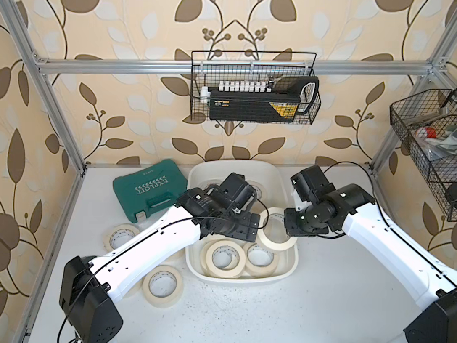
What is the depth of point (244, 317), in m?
0.866
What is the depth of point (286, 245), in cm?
79.1
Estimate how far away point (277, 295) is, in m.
0.904
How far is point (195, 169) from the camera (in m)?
1.105
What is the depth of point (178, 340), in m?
0.832
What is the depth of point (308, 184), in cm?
64.3
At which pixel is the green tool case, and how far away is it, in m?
(142, 192), 1.085 m
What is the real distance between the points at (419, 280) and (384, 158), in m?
0.884
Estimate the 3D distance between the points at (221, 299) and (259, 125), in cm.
62.1
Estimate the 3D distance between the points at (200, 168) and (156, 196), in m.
0.186
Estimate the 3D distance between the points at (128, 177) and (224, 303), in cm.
56.1
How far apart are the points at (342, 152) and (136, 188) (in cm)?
80.0
